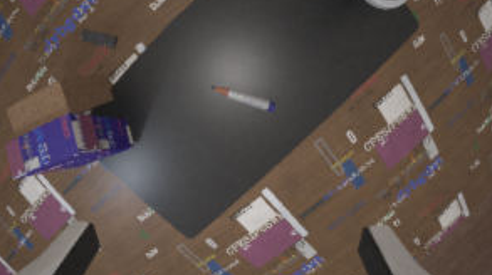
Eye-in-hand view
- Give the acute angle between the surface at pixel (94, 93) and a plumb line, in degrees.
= 0
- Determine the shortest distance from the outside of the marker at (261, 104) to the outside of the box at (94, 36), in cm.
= 15
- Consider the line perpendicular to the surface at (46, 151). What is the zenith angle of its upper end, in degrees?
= 15
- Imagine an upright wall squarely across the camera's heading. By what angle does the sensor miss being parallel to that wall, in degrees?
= 75
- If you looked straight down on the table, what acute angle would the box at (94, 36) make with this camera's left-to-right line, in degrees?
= 18
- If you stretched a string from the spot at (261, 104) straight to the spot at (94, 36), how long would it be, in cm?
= 26
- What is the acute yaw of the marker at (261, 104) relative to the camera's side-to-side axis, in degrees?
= 19
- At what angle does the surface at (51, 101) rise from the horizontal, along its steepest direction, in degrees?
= 0
